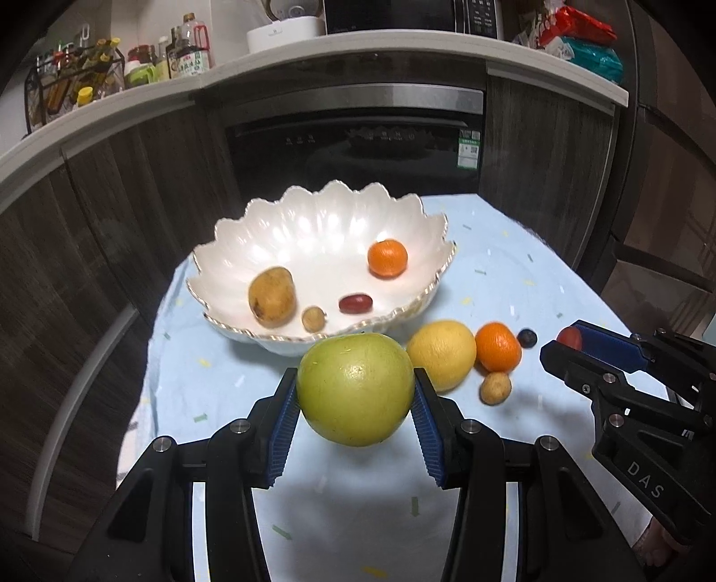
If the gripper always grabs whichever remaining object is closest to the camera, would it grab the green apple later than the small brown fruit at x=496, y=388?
no
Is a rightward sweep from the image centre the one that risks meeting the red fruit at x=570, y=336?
yes
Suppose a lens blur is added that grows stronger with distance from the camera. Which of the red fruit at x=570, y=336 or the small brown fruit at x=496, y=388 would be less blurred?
the red fruit
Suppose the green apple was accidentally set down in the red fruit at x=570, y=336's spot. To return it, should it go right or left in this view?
left
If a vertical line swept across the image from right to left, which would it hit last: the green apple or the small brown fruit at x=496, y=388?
the green apple
